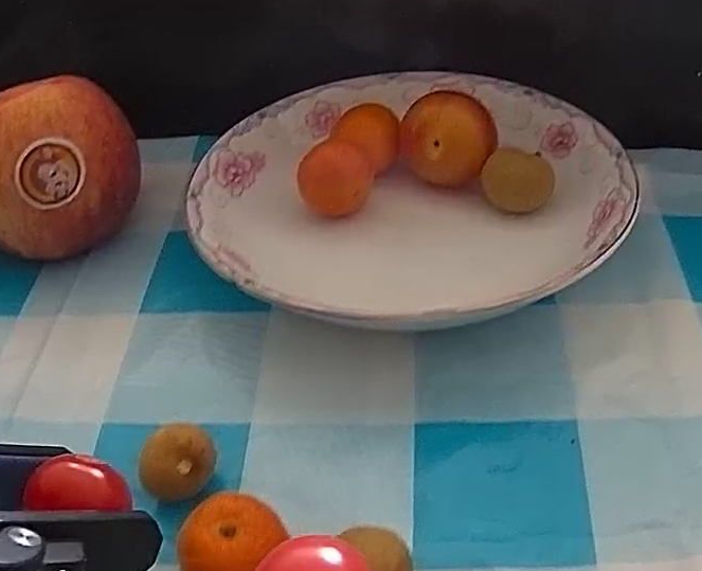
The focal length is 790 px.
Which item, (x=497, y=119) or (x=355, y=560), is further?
(x=497, y=119)

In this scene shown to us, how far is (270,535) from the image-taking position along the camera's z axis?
0.211m

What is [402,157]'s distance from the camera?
35.0cm

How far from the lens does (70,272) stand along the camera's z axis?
0.339 metres

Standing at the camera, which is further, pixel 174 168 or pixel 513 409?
pixel 174 168

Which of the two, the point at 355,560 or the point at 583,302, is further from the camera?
the point at 583,302

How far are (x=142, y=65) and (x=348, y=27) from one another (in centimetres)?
11.5

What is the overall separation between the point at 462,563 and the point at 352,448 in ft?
0.184

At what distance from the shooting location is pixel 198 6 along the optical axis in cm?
37.8

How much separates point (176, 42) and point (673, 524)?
324 mm

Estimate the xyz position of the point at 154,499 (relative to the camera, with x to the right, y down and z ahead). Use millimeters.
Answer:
(-64, 69, 246)

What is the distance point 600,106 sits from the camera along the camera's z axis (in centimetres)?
37.1

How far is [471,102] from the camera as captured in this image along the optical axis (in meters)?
0.334

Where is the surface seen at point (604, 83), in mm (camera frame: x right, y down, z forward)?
(122, -101, 363)

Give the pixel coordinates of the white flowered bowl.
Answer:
(406, 292)

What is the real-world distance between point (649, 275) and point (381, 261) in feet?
0.358

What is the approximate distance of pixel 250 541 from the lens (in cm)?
20.7

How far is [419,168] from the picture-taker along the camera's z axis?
13.38 inches
